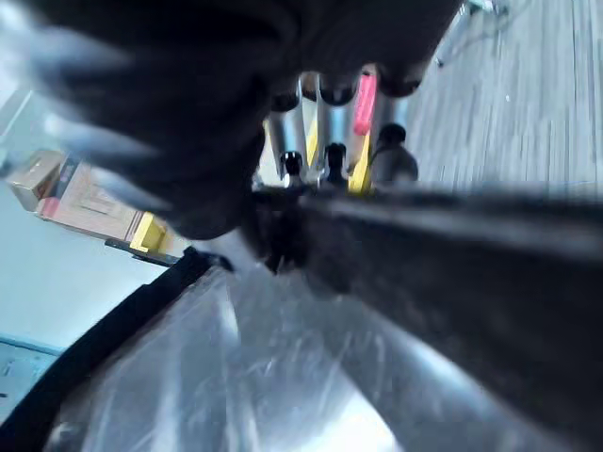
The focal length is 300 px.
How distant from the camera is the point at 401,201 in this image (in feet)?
0.232

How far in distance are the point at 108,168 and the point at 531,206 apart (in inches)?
3.15

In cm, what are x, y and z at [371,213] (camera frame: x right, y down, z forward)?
(2.1, -0.7, 7.5)

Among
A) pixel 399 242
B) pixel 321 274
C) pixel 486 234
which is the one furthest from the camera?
pixel 321 274

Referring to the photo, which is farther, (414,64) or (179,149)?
(414,64)

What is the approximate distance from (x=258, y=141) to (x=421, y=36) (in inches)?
1.78

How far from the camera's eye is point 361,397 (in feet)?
0.374

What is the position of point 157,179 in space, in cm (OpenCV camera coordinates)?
(-2.8, -1.3, 6.5)

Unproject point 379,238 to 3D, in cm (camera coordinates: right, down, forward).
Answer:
(2.4, 0.0, 7.7)

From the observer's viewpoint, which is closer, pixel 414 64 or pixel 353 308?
pixel 414 64

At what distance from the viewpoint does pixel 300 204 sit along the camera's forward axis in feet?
0.290

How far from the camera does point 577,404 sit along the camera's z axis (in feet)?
0.237

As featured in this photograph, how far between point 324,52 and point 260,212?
0.154 ft

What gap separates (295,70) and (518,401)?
0.343 ft

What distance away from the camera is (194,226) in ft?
0.269

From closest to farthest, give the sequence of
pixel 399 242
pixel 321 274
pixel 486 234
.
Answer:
pixel 486 234 < pixel 399 242 < pixel 321 274

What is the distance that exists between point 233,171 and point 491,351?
0.275 feet

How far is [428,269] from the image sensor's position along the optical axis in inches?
2.99

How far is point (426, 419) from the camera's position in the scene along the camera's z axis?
95 mm

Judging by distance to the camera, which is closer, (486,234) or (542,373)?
(486,234)

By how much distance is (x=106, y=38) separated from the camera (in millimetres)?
50

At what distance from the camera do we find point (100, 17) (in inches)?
1.92
